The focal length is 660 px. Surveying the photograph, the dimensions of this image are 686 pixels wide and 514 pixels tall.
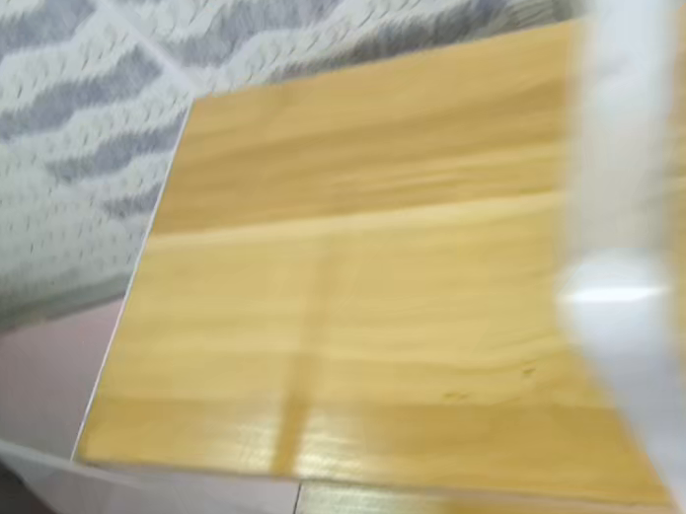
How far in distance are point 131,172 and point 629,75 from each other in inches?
24.30

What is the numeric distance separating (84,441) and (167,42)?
0.958 ft

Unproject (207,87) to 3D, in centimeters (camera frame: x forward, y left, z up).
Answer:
(56.4, 9.6, 11.9)

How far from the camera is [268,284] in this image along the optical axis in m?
0.33

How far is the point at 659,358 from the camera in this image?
77 millimetres

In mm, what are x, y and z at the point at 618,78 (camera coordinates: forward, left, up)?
(79, -34, 20)

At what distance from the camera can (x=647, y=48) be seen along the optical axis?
79 millimetres

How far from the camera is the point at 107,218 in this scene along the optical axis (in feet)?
2.33

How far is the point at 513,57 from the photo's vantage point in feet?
1.01

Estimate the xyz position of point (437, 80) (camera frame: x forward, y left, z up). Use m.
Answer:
(0.330, -0.049, 0.079)

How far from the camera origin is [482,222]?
0.28 meters

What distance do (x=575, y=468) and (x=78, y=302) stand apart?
27.64 inches

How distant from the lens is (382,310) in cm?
28.4

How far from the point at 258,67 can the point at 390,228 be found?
0.28 metres

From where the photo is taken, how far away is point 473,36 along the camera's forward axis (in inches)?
19.13

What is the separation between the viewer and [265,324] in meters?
0.32
